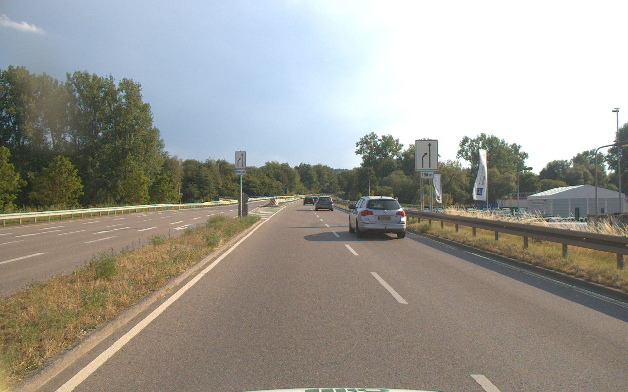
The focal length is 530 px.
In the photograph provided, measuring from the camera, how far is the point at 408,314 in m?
6.80

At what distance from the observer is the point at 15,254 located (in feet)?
49.7

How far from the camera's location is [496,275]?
1038cm

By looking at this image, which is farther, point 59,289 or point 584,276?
point 584,276

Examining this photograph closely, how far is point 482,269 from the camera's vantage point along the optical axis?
11.2 m

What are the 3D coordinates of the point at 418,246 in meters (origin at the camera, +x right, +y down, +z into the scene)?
(3.01, 1.56, 16.02)

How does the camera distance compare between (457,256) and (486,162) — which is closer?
(457,256)

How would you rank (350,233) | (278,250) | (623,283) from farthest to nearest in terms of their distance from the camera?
1. (350,233)
2. (278,250)
3. (623,283)

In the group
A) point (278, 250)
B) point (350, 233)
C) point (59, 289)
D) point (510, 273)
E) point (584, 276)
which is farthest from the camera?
point (350, 233)

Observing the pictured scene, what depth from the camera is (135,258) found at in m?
10.8

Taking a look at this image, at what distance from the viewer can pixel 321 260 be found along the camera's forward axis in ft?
41.0

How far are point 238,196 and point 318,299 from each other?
22.3m

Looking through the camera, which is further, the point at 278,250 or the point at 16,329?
the point at 278,250

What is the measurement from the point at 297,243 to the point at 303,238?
4.99 ft

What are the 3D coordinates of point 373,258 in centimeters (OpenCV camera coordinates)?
(133, 154, 1287)

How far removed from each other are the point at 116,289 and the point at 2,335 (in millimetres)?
2260

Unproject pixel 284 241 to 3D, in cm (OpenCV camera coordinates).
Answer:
(-116, 154, 1752)

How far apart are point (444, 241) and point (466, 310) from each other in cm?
1091

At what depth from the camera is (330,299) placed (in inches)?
310

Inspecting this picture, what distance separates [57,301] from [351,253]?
8530 mm

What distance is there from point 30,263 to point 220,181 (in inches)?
647

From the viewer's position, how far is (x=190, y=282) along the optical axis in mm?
9076

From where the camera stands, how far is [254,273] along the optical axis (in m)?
10.2
